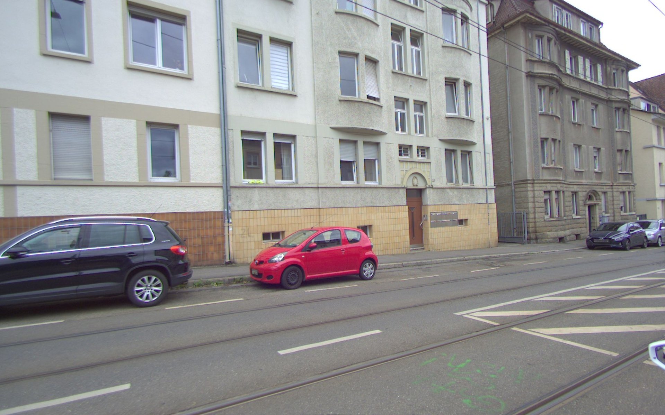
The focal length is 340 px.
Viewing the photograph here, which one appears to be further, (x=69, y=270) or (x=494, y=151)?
(x=494, y=151)

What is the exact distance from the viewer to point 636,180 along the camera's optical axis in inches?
1234

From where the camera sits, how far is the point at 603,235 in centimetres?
1801

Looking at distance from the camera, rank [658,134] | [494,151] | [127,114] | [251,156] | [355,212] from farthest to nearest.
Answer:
[658,134]
[494,151]
[251,156]
[355,212]
[127,114]

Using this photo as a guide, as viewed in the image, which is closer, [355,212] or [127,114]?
[127,114]

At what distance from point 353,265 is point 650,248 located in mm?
16881

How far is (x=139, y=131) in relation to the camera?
9873 millimetres

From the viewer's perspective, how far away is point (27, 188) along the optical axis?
8.57 meters

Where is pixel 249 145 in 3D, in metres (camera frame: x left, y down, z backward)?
(4.10, -2.95, -16.27)

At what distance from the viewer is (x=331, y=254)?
8.78 metres

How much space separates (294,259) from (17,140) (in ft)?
24.6

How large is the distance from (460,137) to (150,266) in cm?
1470

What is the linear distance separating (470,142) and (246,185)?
39.2ft

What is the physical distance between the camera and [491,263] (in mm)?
11982

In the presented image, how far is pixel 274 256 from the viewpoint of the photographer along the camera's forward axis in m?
8.16

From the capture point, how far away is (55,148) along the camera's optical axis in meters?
9.03

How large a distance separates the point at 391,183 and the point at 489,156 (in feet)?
24.0

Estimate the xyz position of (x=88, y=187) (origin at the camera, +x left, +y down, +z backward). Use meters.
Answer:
(6.67, -0.57, -9.21)

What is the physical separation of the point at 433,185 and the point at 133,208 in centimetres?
1214

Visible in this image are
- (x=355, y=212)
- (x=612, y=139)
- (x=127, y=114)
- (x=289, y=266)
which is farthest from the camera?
(x=612, y=139)

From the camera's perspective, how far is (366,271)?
9490 mm

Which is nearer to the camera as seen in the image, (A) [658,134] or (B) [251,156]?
(B) [251,156]

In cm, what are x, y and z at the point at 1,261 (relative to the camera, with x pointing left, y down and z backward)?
(532, 79, -544)
